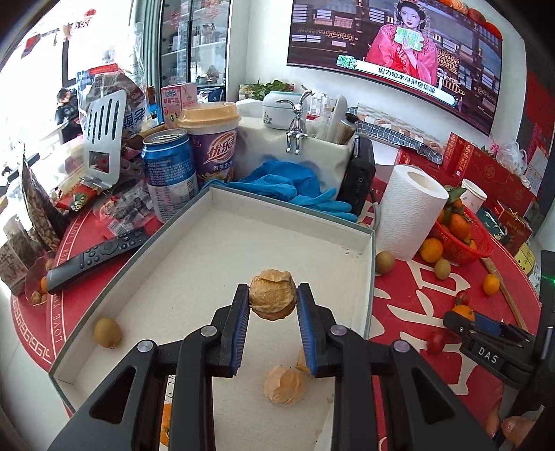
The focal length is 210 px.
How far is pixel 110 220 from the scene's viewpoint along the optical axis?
225 mm

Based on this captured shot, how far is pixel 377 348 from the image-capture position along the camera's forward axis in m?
0.068

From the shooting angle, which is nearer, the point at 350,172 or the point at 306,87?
the point at 350,172

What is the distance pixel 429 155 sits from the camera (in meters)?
1.154

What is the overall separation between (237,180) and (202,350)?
287 millimetres

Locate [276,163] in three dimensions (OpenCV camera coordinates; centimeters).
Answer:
(0.6, -9.7, 26.8)

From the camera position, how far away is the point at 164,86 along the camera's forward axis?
1.694 meters

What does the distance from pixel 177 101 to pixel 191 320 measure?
271 mm

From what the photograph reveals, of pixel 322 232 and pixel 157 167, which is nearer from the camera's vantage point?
pixel 157 167

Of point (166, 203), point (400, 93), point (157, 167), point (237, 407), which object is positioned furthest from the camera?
point (400, 93)

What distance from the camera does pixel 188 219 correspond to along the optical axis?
234 mm

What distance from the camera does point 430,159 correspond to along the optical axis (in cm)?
116.8

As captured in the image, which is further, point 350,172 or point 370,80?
point 370,80

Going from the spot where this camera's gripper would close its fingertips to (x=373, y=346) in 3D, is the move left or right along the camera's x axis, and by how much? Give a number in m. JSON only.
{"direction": "right", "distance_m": 0.040}

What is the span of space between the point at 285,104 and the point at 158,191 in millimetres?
182

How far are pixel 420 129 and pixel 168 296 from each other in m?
1.972

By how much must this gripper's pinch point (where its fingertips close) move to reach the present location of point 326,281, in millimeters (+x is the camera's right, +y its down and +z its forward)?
(55, 10, 76)

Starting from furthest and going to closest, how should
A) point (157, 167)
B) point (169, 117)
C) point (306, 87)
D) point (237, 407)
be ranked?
point (306, 87)
point (169, 117)
point (157, 167)
point (237, 407)

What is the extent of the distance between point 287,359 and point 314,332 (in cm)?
9.3

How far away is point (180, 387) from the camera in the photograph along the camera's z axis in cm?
4.7

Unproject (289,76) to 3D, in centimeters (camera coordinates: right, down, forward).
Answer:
(14.6, -140.3, 147.0)

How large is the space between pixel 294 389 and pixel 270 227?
183 millimetres

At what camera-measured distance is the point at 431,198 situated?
0.579 feet

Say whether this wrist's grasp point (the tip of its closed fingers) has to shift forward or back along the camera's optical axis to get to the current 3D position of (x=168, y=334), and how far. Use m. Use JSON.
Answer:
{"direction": "forward", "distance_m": 0.021}

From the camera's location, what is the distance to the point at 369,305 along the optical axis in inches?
5.94

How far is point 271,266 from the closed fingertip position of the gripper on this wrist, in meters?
0.084

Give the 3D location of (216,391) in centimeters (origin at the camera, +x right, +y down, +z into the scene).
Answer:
(-4.1, 11.3, 12.3)
